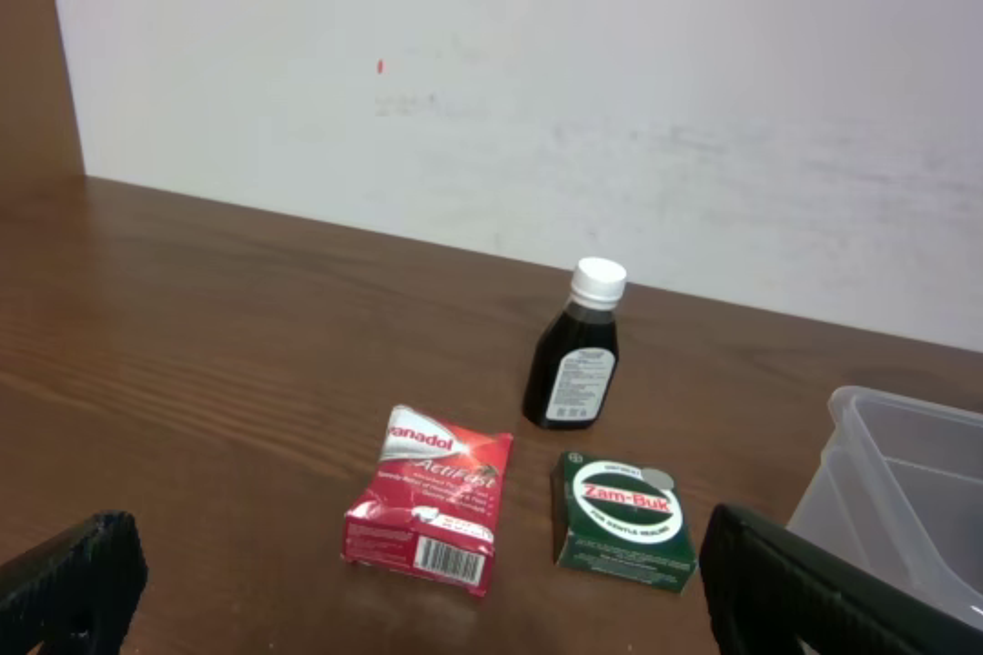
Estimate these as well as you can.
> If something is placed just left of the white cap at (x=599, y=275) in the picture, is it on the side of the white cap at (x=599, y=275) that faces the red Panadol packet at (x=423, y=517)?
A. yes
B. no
A
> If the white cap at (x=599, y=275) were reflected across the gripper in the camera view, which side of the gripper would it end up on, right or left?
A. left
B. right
A
